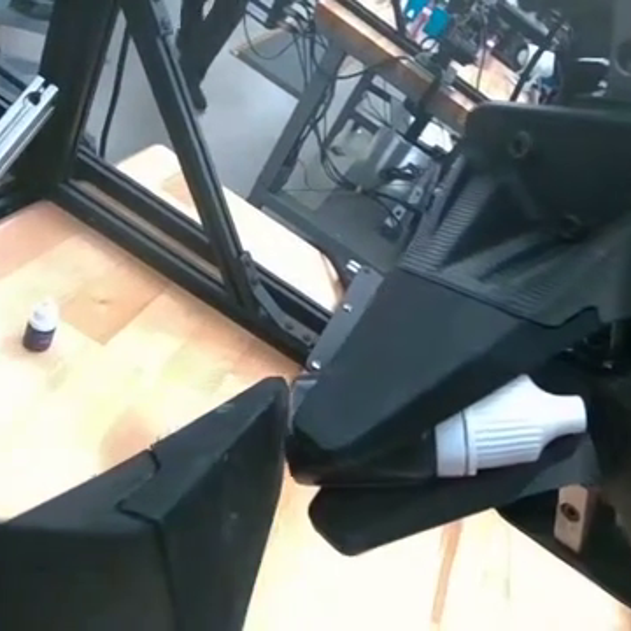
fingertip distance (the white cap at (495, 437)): 2.1 cm
